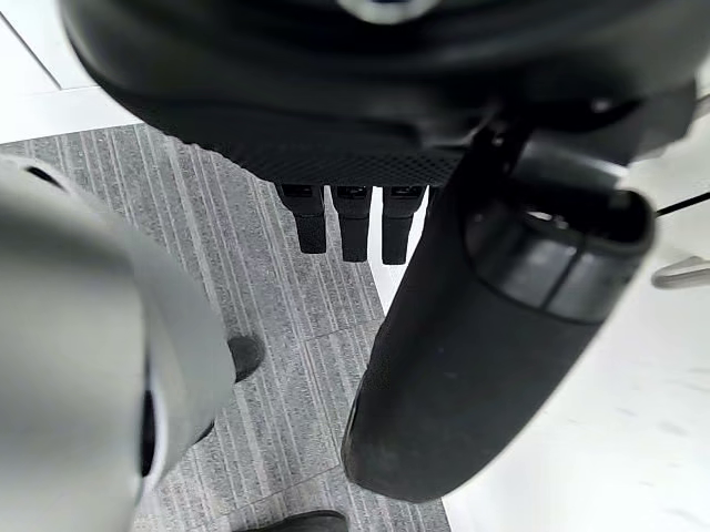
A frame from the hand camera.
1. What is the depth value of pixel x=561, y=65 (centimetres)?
Its depth is about 4.3 centimetres.
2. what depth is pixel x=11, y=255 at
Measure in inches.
About 3.3 inches from the camera.
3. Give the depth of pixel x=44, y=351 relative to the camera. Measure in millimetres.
Approximately 84 millimetres.
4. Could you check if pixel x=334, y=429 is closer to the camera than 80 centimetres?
yes
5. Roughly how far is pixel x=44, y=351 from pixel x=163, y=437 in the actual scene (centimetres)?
Looks like 5.3 centimetres.
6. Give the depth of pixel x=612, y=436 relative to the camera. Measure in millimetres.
228 millimetres or so.
